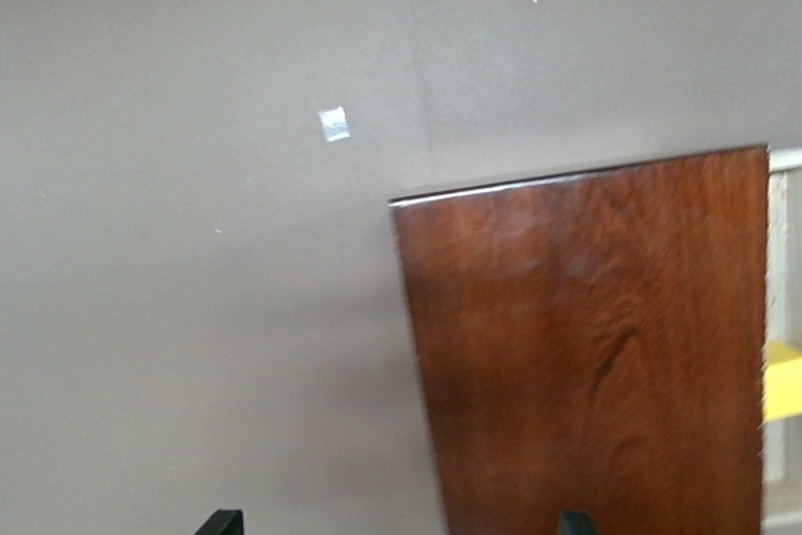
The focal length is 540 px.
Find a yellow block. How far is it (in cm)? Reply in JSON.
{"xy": [788, 376], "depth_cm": 43.7}
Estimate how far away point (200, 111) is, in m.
0.531
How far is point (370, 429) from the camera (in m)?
0.627
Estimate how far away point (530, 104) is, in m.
0.534
